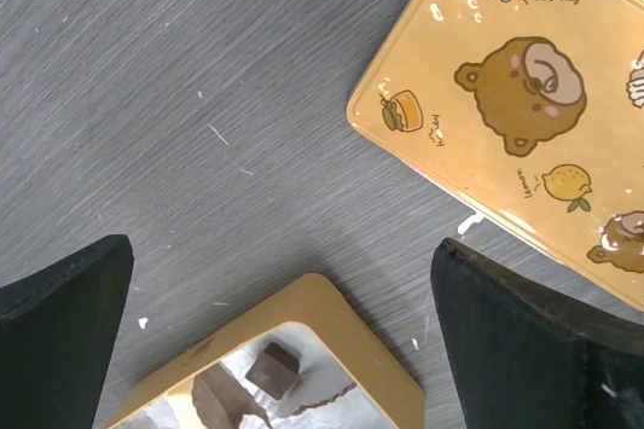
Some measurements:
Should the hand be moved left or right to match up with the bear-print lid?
right
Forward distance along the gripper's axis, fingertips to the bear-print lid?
91 millimeters
